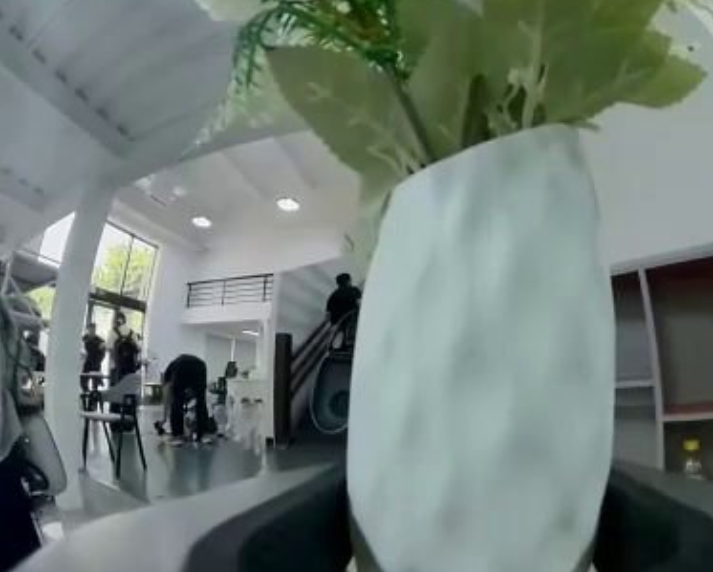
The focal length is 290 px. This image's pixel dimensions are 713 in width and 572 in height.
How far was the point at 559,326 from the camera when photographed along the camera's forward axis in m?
0.05

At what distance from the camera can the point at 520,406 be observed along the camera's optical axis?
46mm

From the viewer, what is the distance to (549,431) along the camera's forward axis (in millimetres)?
43

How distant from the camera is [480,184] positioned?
0.06 meters

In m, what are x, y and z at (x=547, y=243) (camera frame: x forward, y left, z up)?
(0.051, -0.039, 0.010)

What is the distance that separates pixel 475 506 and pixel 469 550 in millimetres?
11

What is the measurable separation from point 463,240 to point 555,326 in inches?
1.04

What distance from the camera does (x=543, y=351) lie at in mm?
47

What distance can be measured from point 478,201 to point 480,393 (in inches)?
1.60

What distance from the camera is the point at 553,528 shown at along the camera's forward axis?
38 mm

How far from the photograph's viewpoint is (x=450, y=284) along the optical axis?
5.7cm

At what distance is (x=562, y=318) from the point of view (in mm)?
47

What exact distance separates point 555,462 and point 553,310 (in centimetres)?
3.2

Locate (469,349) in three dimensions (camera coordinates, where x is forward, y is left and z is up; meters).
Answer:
(0.052, -0.022, -0.012)

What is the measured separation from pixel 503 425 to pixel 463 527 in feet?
0.08

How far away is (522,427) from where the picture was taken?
4.5 centimetres

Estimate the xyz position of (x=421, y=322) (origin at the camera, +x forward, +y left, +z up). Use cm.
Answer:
(5.9, -1.3, -0.7)

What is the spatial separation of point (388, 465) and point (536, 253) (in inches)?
2.23
